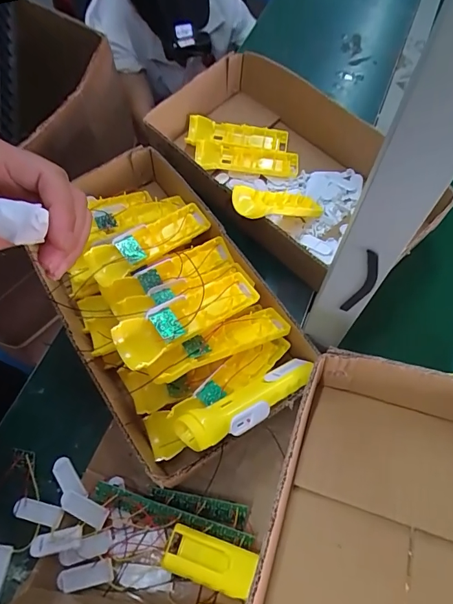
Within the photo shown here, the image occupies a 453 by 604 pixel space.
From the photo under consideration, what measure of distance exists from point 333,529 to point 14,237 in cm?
32.5

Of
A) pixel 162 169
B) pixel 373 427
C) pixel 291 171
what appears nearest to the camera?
pixel 373 427

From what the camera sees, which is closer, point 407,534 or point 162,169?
point 407,534

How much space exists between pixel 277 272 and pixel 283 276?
0.48 inches

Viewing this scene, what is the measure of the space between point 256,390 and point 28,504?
0.284m

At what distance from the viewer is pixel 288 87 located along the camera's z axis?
1.917 feet

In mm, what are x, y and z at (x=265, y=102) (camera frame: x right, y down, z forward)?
(63, -323, 665)

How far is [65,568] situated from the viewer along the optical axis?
0.425 meters

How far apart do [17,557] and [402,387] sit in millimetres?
434

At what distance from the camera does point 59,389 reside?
513 millimetres

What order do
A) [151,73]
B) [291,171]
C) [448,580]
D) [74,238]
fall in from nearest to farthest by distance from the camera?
[74,238] < [448,580] < [291,171] < [151,73]

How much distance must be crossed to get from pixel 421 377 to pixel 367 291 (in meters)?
0.087

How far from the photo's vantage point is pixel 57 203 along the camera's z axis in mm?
223

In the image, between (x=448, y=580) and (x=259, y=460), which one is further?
(x=259, y=460)

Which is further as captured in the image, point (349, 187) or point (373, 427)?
point (349, 187)

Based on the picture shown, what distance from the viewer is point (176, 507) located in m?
0.441

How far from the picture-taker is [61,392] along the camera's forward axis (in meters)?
0.513

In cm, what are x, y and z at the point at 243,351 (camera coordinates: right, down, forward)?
(1.9, 5.5, 45.5)

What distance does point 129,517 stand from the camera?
44.0 centimetres

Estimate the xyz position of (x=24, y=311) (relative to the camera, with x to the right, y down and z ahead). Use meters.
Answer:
(-0.421, 0.020, 0.855)

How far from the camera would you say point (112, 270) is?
509 millimetres

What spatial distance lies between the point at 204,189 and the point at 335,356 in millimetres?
324

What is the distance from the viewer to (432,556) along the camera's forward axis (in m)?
0.325
